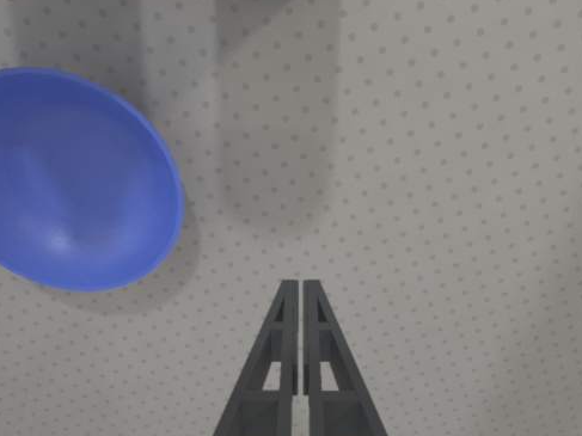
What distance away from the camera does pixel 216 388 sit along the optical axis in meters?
0.356

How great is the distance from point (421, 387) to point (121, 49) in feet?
1.096

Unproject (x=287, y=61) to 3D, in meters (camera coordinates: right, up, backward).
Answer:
(-0.002, 0.089, -0.233)

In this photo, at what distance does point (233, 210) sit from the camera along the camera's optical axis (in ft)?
0.912

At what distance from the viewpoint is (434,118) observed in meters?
0.247

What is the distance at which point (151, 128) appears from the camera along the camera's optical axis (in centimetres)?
21.3

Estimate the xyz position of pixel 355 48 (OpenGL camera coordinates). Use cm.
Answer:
(3.6, 9.6, -22.9)

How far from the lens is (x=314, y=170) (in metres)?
0.264

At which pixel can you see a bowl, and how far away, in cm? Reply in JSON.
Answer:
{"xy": [56, 178], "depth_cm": 26.4}

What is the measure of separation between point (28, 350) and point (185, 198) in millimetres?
190

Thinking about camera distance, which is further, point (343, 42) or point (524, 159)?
point (524, 159)

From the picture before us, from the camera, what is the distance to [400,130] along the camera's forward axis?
0.251 metres

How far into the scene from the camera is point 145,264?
0.842 ft

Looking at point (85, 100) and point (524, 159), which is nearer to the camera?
point (85, 100)

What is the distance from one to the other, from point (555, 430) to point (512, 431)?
3.8cm

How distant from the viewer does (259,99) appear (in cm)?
24.3

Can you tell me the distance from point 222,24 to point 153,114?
0.219ft
